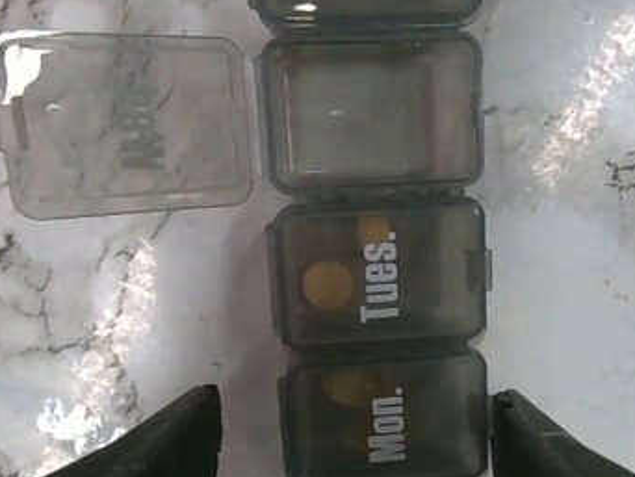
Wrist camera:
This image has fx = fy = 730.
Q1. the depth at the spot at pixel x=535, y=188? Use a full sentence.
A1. The distance from the camera to the spot at pixel x=535, y=188 is 0.153 m.

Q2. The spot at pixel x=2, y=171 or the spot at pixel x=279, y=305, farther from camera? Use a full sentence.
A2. Ranking the spot at pixel x=2, y=171 and the spot at pixel x=279, y=305 by depth, the farther comes out as the spot at pixel x=2, y=171.

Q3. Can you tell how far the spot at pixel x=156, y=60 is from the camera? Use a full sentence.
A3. From the viewpoint of this photo, the spot at pixel x=156, y=60 is 0.149 m away.

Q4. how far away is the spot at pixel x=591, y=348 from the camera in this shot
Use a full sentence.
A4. The estimated depth of the spot at pixel x=591, y=348 from the camera is 0.157 m.

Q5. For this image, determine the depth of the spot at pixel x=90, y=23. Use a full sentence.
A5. The spot at pixel x=90, y=23 has a depth from the camera of 0.148 m.

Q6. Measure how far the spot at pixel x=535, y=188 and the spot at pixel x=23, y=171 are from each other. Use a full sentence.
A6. The distance from the spot at pixel x=535, y=188 to the spot at pixel x=23, y=171 is 0.104 m.

